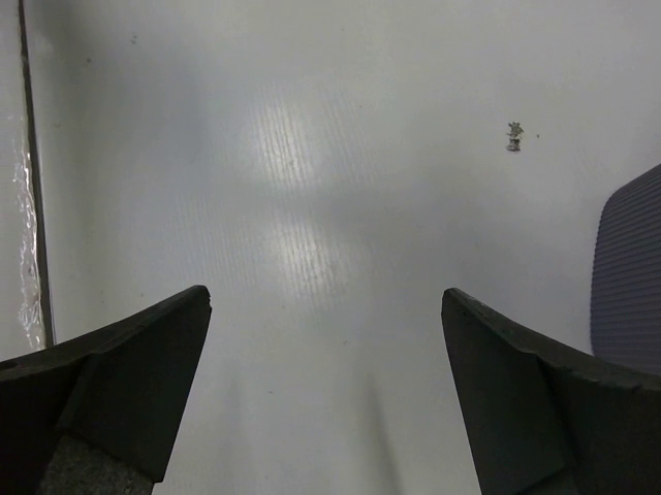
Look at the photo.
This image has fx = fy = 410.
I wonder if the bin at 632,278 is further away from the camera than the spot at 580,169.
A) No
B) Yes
A)

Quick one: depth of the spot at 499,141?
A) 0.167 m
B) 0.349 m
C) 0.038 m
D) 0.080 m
B)

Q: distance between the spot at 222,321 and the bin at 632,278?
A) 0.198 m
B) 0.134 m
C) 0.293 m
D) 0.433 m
C)

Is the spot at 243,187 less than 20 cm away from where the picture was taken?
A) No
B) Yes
A)

